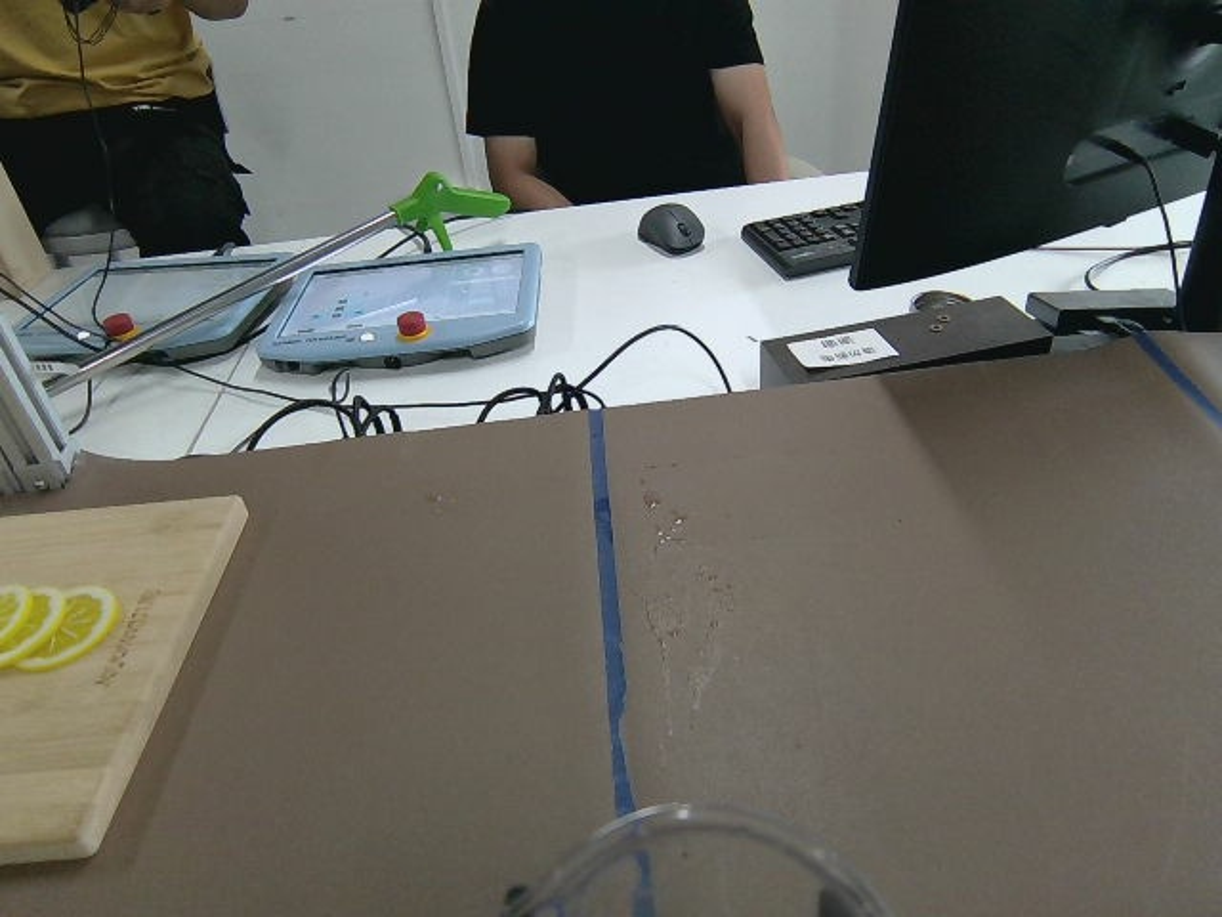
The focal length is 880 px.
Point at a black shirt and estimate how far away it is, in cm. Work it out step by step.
Location: (604, 81)
Opposite edges: (468, 101), (715, 101)
Apparent size = 715 - 468 = 247 px
Actual size: about 42.0 cm
Depth = focal length * actual size / apparent size = 880 * 42.0 / 247 = 149.6 cm
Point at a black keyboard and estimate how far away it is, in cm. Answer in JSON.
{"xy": [799, 243], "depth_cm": 104.5}
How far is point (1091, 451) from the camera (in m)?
0.55
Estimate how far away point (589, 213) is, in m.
1.23
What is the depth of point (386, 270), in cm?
106.5
